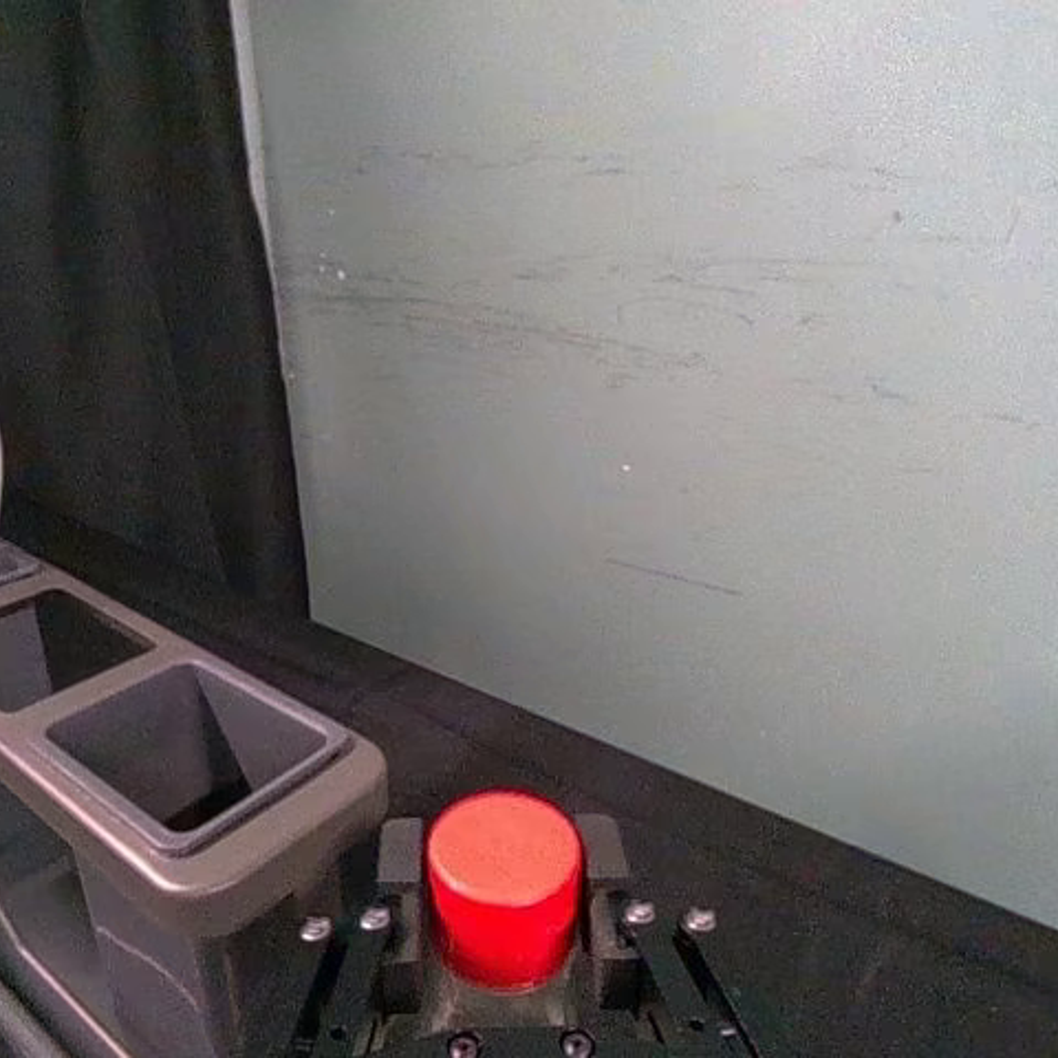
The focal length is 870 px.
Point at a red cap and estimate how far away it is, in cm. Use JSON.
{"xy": [501, 849], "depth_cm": 14.6}
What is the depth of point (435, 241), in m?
0.785
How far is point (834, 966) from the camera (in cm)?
33.5
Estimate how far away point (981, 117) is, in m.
0.513
